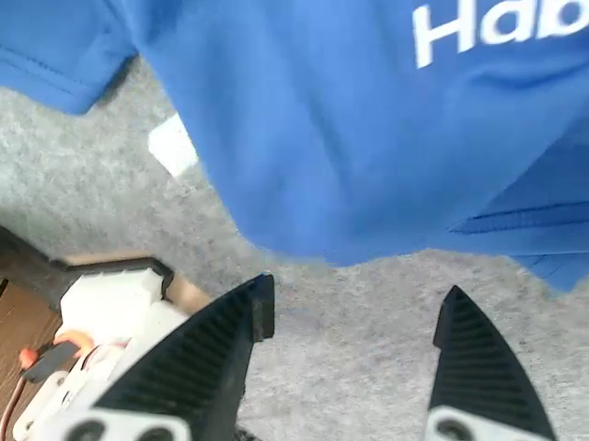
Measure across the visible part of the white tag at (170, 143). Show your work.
Real size: about 2.2 cm
Endpoints: (158, 126), (188, 168)
Size in the image = sqrt((188 - 158)^2 + (168 - 126)^2) = 52 px
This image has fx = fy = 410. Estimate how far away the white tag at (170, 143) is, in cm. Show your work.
Distance = focal length * real size / size in the image = 410 * 2.2 / 52 = 17.3 cm
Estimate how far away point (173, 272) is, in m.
0.233
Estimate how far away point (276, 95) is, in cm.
15.8
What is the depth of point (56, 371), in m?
0.254
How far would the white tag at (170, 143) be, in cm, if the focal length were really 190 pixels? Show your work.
Distance = focal length * real size / size in the image = 190 * 2.2 / 52 = 8.0 cm
